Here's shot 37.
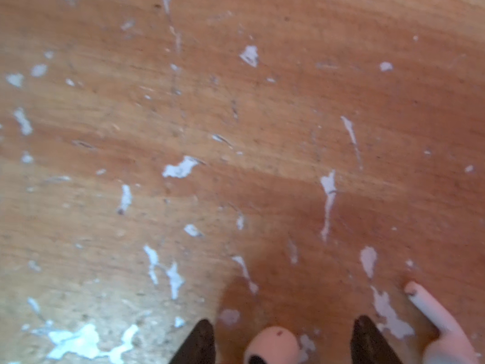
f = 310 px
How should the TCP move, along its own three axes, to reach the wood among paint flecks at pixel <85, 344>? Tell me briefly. Move the gripper 0.064 m to the left, 0.008 m down and 0.003 m forward.
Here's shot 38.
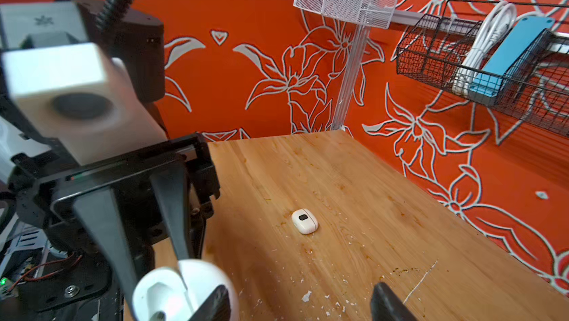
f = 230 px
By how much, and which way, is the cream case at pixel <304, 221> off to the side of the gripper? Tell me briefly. It comes to 0.010 m to the right.
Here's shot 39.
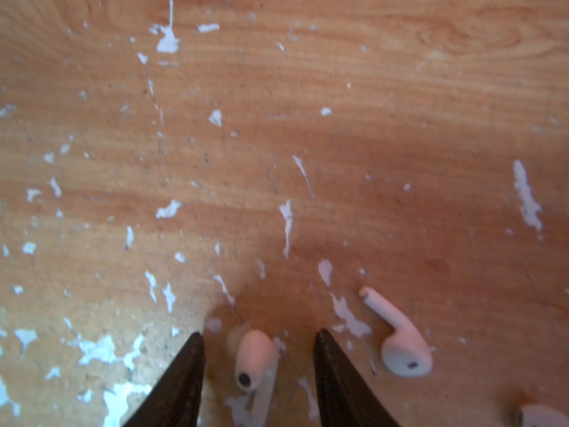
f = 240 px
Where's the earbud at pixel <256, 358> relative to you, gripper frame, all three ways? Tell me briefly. That's 0.001 m to the left, 0.004 m down and 0.003 m back.
